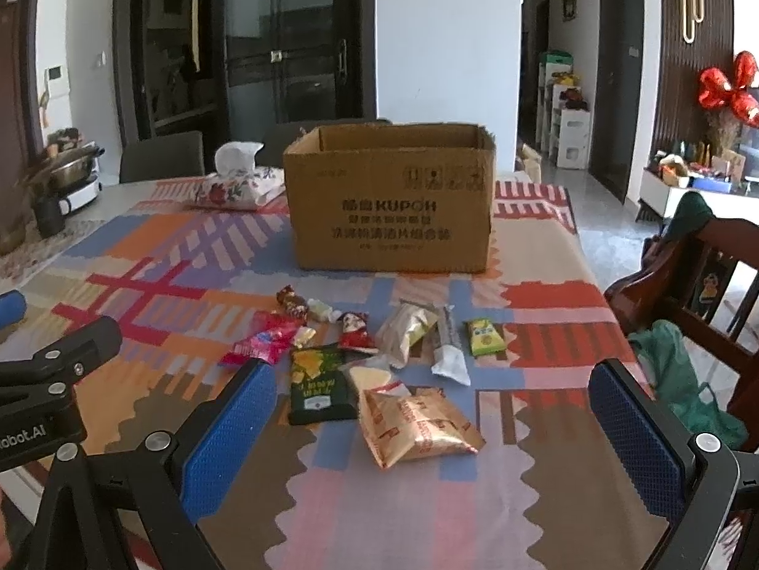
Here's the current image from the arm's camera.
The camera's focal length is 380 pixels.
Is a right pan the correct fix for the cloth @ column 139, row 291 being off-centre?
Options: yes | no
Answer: no
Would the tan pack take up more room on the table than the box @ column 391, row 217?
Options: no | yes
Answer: no
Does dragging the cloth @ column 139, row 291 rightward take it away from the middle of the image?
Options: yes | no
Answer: no
